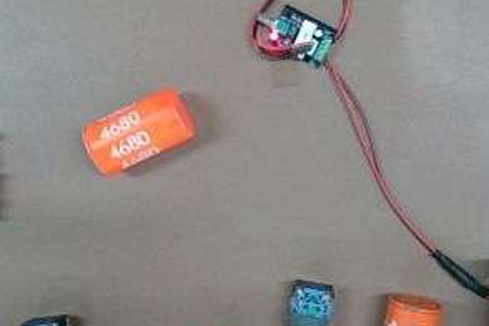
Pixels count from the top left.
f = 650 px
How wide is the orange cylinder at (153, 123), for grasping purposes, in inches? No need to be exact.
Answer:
About 2 in.
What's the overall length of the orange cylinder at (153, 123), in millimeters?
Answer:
About 85 mm.
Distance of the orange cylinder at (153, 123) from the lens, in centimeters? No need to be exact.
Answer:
About 52 cm.
